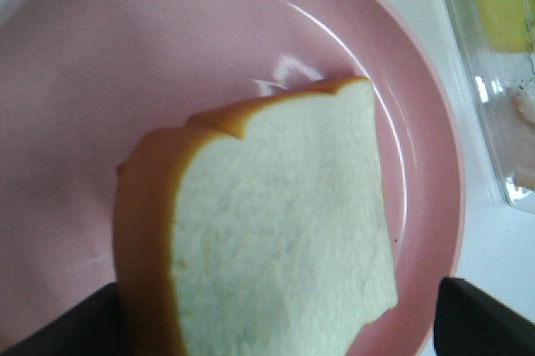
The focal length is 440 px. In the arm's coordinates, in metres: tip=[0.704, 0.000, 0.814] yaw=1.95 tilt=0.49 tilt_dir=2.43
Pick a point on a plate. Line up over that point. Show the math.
Plate: at (96, 73)
Where the gripper would land: (203, 244)
Error right in the image ≈ -0.040 m
Error up in the image ≈ 0.068 m
Image right, in the arm's axes = (cos(yaw), sin(yaw)) = (cos(1.95), sin(1.95)) = (-0.370, 0.929)
Image up, in the arm's axes = (-sin(yaw), cos(yaw)) = (-0.929, -0.370)
Move = error right · image right + error up · image up = -0.040 · (-0.370, 0.929) + 0.068 · (-0.929, -0.370) = (-0.048, -0.062) m
Goal = tip + move = (0.704, 0.000) + (-0.048, -0.062) = (0.656, -0.062) m
Length of the move = √((-0.048)² + (-0.062)²) = 0.078 m
Lined up before the move (within 0.02 m)? 0.078 ≥ 0.02, so no
